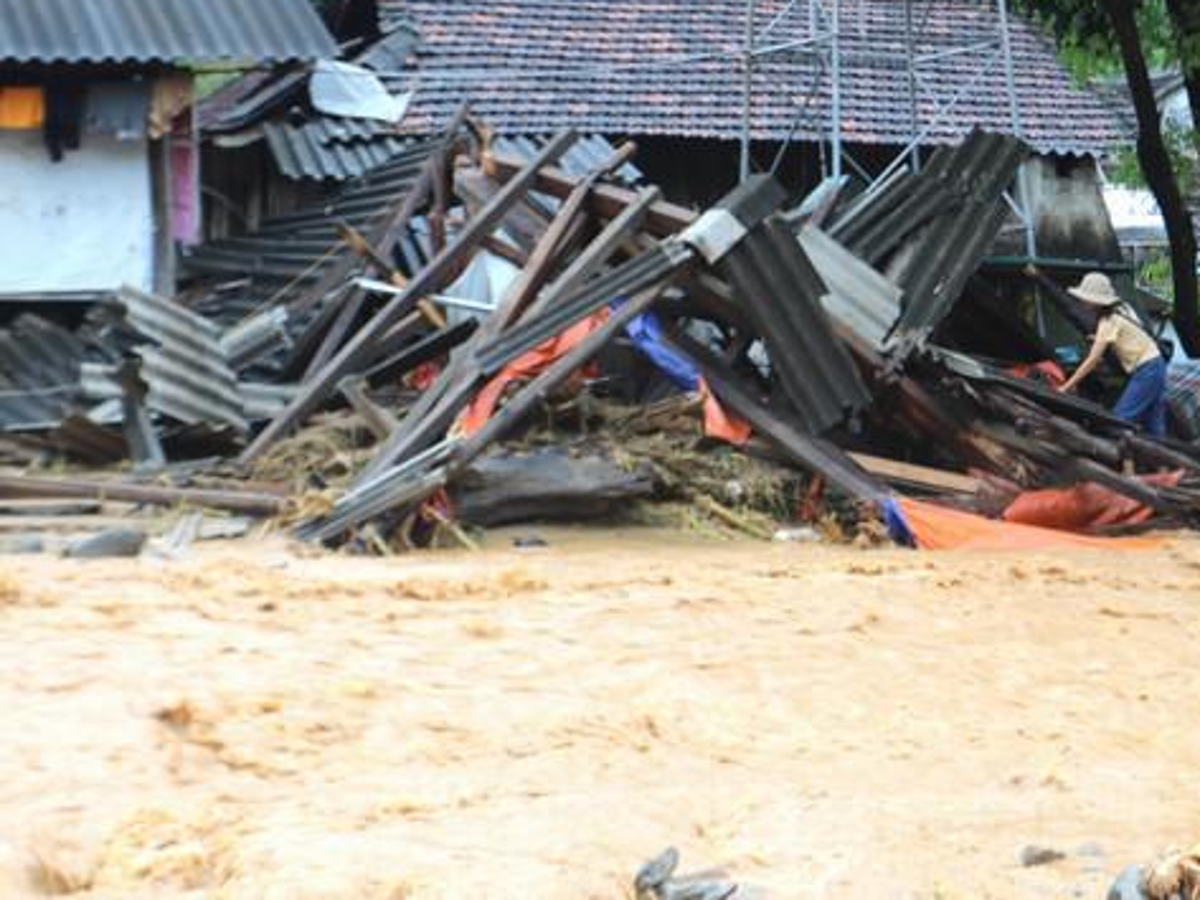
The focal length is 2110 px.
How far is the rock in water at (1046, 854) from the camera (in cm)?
567.2
